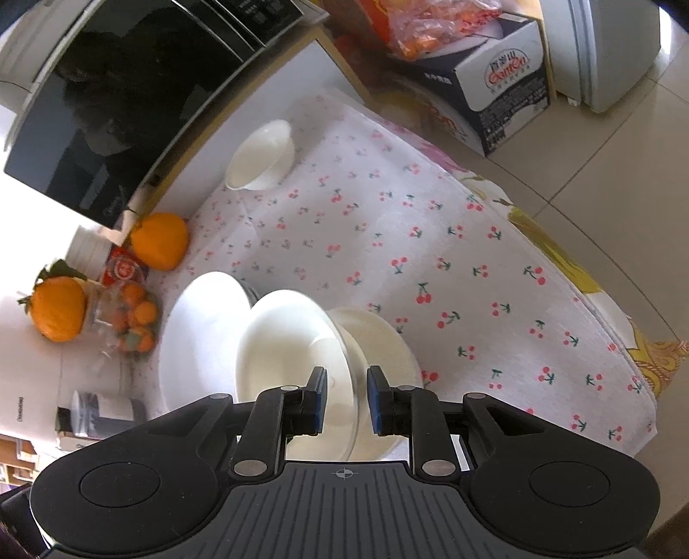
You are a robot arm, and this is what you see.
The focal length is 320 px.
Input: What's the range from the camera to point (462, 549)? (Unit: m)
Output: 0.034 m
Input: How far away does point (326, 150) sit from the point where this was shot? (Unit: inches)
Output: 14.5 in
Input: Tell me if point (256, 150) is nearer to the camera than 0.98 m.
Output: yes
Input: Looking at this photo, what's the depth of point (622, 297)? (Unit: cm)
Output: 38.9 cm
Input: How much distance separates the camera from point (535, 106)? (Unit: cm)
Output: 52.3 cm
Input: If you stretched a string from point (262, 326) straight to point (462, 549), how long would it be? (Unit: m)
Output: 0.168 m
